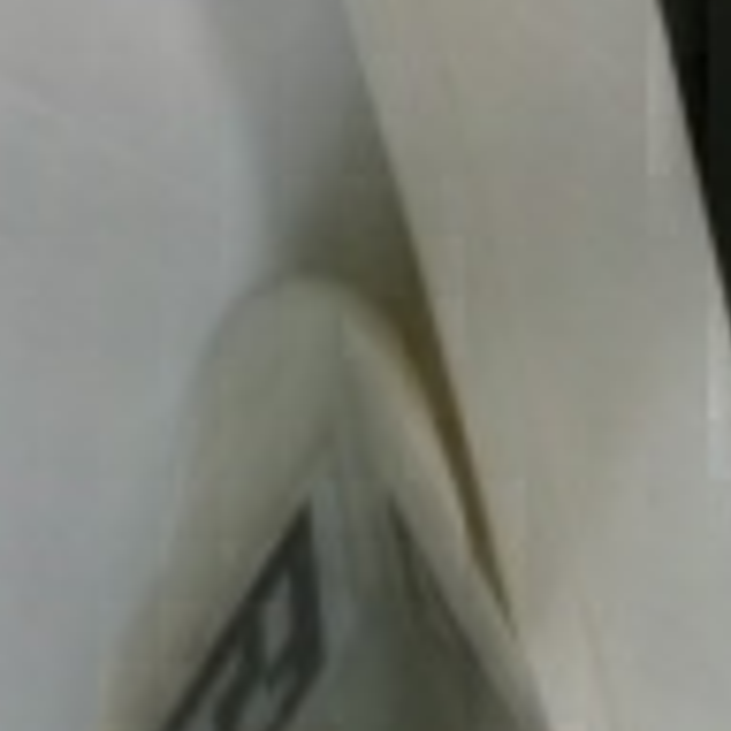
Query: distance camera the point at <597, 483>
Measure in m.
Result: 0.125
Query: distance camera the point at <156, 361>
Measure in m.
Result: 0.146
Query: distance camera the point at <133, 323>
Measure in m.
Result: 0.145
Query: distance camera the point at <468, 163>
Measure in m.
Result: 0.119
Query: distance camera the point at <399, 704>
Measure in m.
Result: 0.070
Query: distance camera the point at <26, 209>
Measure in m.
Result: 0.142
